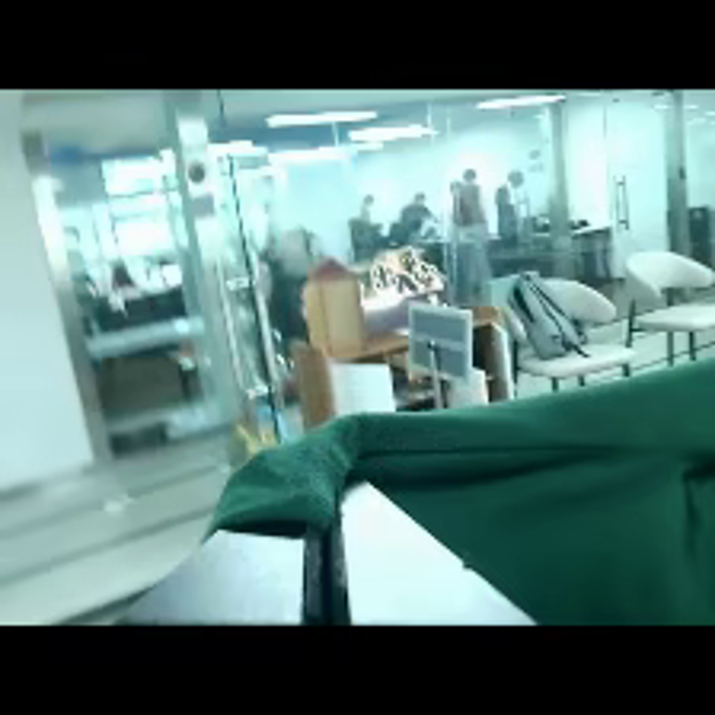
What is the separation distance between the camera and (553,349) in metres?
3.324
